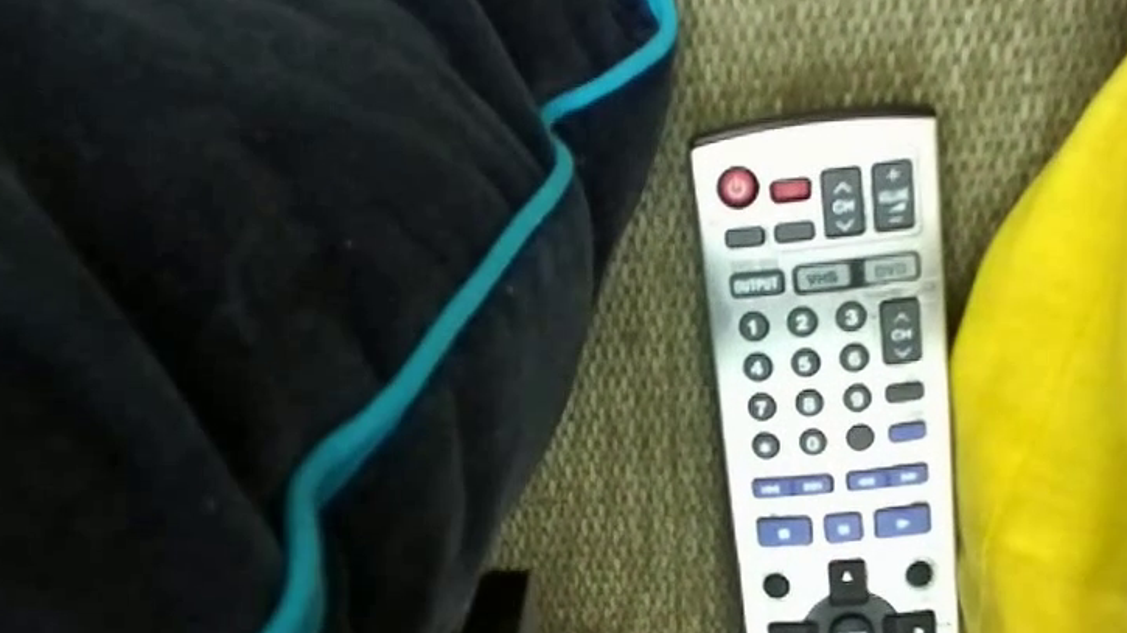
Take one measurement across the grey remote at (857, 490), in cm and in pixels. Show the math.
True size ≈ 4.9 cm
Opposite edges: (729, 502), (952, 482)
Size in pixels = √((952 − 729)² + (502 − 482)²) = 224 px
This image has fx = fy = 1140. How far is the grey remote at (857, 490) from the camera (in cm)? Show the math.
Distance = focal length × true size / size in pixels = 1140 × 4.9 / 224 = 24.9 cm
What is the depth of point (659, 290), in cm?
25.9
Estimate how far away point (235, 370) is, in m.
0.13
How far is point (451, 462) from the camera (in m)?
0.16
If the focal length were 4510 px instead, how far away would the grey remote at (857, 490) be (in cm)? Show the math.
Distance = focal length × true size / size in pixels = 4510 × 4.9 / 224 = 98.7 cm
